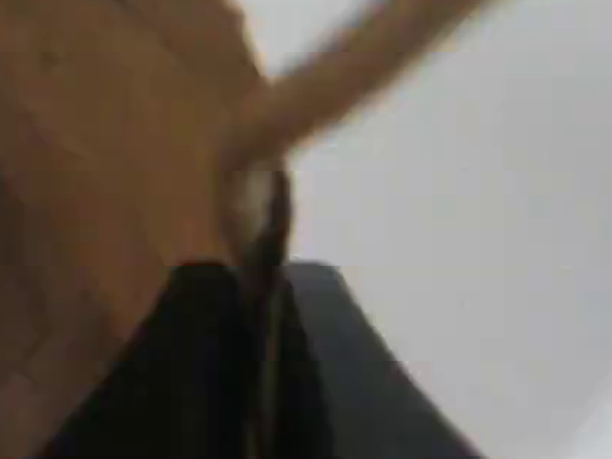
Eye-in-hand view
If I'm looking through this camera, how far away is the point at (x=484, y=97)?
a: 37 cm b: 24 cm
a
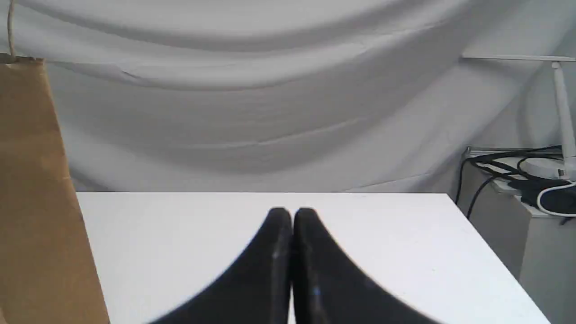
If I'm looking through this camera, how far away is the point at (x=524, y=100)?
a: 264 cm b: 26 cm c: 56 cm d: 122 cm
d
